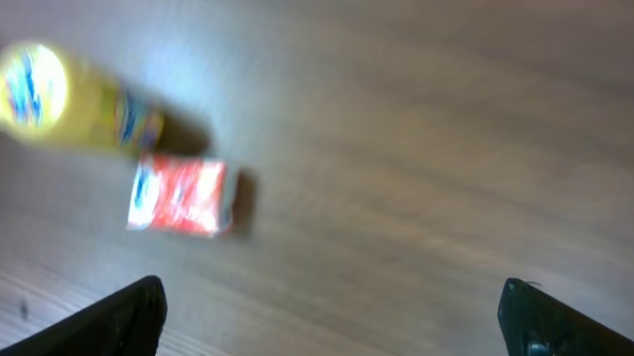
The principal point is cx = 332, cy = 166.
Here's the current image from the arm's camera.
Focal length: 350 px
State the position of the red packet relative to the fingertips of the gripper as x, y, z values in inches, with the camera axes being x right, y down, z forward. -4.1, -0.8, 5.8
